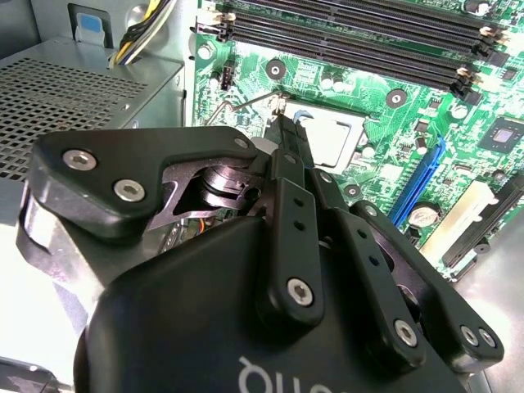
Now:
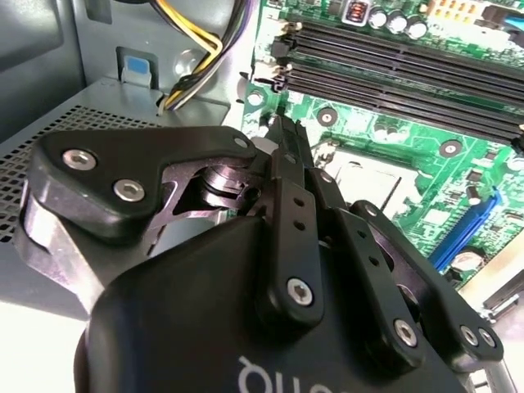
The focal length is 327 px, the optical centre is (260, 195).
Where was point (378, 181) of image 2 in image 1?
[330, 134]
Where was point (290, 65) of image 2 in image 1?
[233, 13]
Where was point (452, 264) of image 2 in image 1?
[409, 221]
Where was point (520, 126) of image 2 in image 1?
[457, 70]
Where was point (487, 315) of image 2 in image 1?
[449, 275]
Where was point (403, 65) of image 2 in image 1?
[341, 9]
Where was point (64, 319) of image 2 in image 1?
out of view
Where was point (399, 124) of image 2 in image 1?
[344, 73]
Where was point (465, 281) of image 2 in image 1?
[424, 239]
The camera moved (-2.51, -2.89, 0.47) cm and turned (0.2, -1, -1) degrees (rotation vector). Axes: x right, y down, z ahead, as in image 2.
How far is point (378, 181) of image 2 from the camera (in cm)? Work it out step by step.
Same point in image 1: (330, 134)
Lens distortion: small
Without the rotation = (330, 134) rotated by (-0.2, 1, 1) degrees = (337, 136)
Disparity in y = 136 - 181 = -45 px
Pixels from centre = 136 - 195 = -59 px
Depth = (focal length · move down - pixels from centre · move ahead) / disparity = (327 · (-2.89) - (-59) · 0.47) / (-45) = (-945.03 - (-27.73)) / (-45) = -917.3 / (-45) = 20.4 cm
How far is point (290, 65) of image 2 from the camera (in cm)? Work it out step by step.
Same point in image 1: (233, 13)
Lens distortion: small
Without the rotation = (233, 13) rotated by (-0.2, 1, 1) degrees = (242, 14)
Disparity in y = 14 - 65 = -51 px
Pixels from centre = 14 - 195 = -181 px
Depth = (focal length · move down - pixels from centre · move ahead) / disparity = (327 · (-2.89) - (-181) · 0.47) / (-51) = (-945.03 - (-85.07)) / (-51) = -859.96 / (-51) = 16.9 cm
